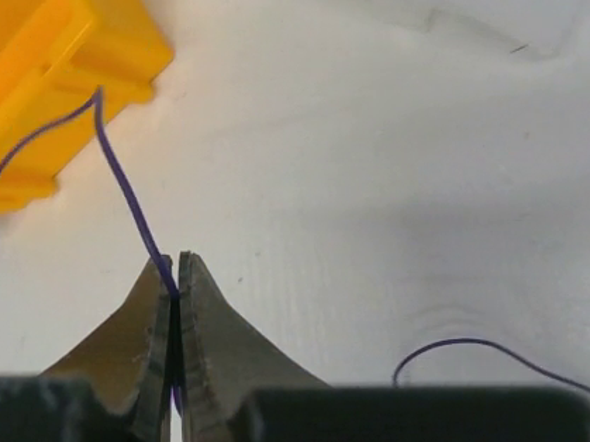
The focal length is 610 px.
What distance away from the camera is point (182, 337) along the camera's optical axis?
9.3 cm

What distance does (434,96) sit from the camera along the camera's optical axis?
10.57 inches

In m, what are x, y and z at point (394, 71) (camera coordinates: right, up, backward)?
(0.041, 0.066, -0.274)

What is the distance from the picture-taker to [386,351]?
277 mm

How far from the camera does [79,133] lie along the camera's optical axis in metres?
0.321

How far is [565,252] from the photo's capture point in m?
0.251

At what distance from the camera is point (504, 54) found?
0.847 ft

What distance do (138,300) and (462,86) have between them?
0.647ft

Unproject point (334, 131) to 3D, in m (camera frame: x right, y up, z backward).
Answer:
(0.016, 0.042, -0.285)

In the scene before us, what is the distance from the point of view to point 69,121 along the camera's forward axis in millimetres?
304

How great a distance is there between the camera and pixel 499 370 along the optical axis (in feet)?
0.854

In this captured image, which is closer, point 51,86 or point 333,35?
point 51,86

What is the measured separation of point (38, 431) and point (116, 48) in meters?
0.268

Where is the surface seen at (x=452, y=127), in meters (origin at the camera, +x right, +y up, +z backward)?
(0.063, 0.040, -0.266)

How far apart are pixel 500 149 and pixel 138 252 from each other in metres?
0.187

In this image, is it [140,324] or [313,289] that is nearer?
[140,324]

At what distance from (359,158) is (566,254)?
88 millimetres

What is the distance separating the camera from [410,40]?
0.272 meters

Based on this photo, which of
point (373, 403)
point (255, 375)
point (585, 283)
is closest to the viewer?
point (373, 403)

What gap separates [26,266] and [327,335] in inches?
7.89

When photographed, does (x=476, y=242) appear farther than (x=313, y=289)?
No

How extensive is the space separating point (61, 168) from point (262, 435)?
0.347 meters

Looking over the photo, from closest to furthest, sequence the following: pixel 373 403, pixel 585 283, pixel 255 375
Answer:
1. pixel 373 403
2. pixel 255 375
3. pixel 585 283
